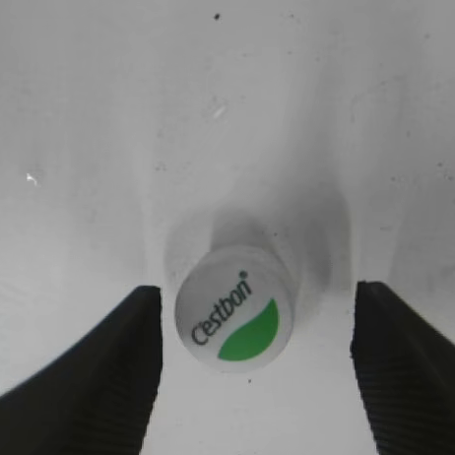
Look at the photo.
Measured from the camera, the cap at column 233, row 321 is 11.9 centimeters away.
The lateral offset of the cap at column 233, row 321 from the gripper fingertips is 0.6 centimeters to the left.
